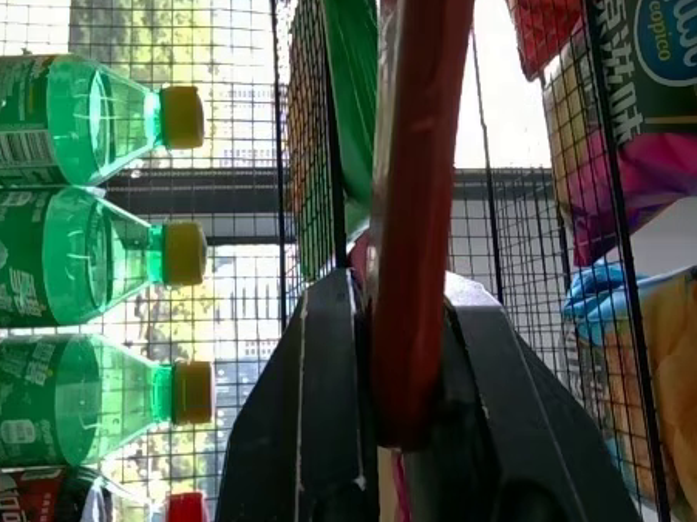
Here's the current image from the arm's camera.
farther from camera (point (277, 454) vs point (76, 65)): Point (76, 65)
farther from camera (point (61, 366) vs point (266, 397)): Point (61, 366)
farther from camera (point (173, 116) vs point (402, 85)): Point (173, 116)
point-to-point distance point (61, 366)–point (277, 454): 238 millimeters
depth to point (302, 379): 70 millimeters
point (402, 85) distance from point (76, 65): 241 millimeters
